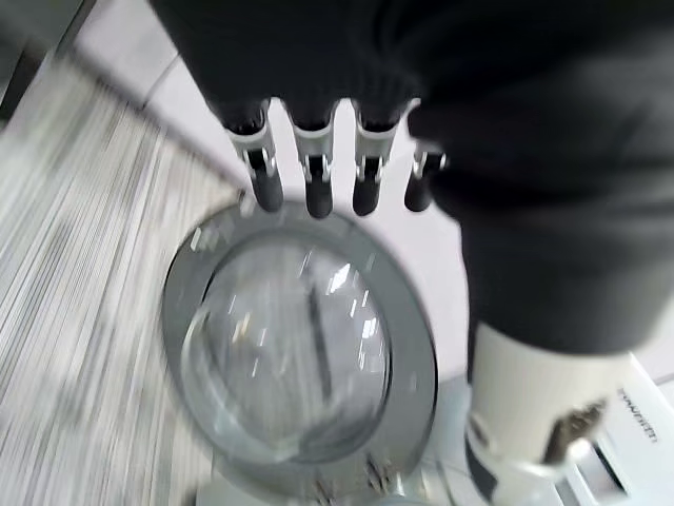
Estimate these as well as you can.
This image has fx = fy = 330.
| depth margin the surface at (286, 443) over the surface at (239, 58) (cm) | 42.8 |
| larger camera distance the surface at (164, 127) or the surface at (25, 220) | surface at (164, 127) |
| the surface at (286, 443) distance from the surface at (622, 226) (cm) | 52.9 |
